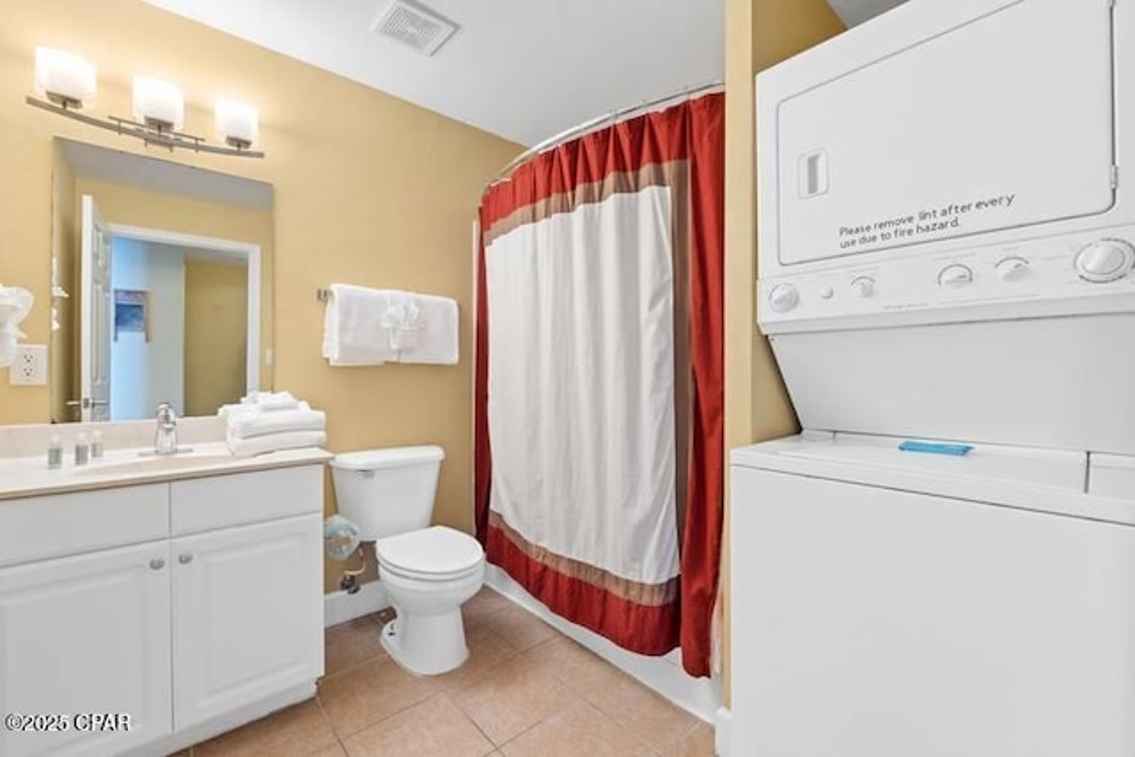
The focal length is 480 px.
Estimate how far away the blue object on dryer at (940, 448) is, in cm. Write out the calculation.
Edge pixels: (898, 445), (972, 450)
True size ≈ 14.5 cm
Size in the image = √((972 − 898)² + (450 − 445)²) = 74 px
Depth = focal length × true size / size in the image = 480 × 14.5 / 74 = 94.1 cm
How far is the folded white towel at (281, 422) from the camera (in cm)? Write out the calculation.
Edge pixels: (225, 424), (326, 417)
True size ≈ 36.1 cm
Size in the image = √((326 − 225)² + (424 − 417)²) = 101 px
Depth = focal length × true size / size in the image = 480 × 36.1 / 101 = 171.6 cm
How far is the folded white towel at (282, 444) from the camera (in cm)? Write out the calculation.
Edge pixels: (227, 447), (326, 438)
True size ≈ 35.2 cm
Size in the image = √((326 − 227)² + (447 − 438)²) = 99 px
Depth = focal length × true size / size in the image = 480 × 35.2 / 99 = 170.7 cm
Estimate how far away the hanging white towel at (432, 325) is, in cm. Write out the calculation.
Edge pixels: (428, 294), (428, 365)
True size ≈ 34.1 cm
Size in the image = 365 − 294 = 71 px
Depth = focal length × true size / size in the image = 480 × 34.1 / 71 = 230.5 cm
